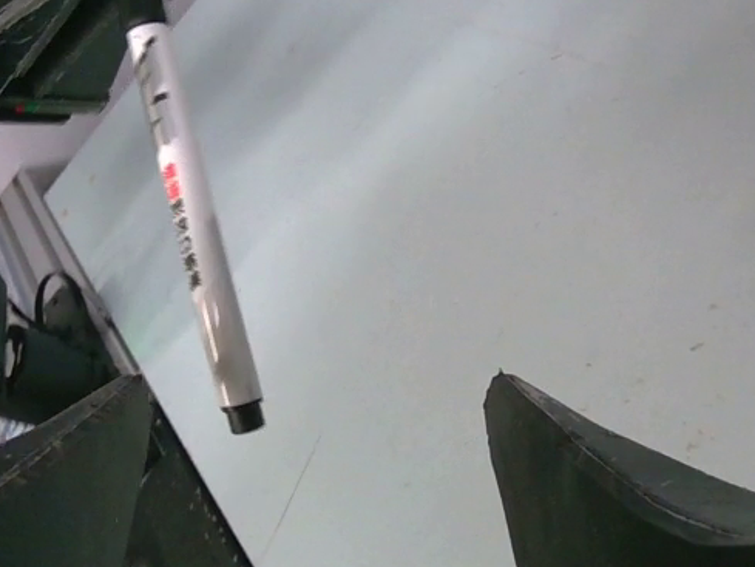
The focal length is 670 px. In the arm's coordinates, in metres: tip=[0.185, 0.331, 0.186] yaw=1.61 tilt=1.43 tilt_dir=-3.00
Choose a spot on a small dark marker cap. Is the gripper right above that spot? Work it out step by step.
Small dark marker cap: pixel (244, 416)
Going straight down, the gripper lands at: (554, 522)
Gap right in the picture ≈ -0.020 m
Gap up in the picture ≈ -0.002 m
Picture right, in the arm's axes = (cos(yaw), sin(yaw)) = (cos(1.61), sin(1.61)) = (-0.039, 0.999)
Picture up, in the arm's axes = (-sin(yaw), cos(yaw)) = (-0.999, -0.039)
Move = gap right · picture right + gap up · picture up = -0.020 · (-0.039, 0.999) + (-0.002) · (-0.999, -0.039) = (0.003, -0.020) m
Target = tip + move = (0.185, 0.331) + (0.003, -0.020) = (0.188, 0.311) m
Length of the move = √(0.003² + (-0.020)²) = 0.02022 m
Lined up (within 0.02 m)? 0.02022 ≥ 0.02, so no
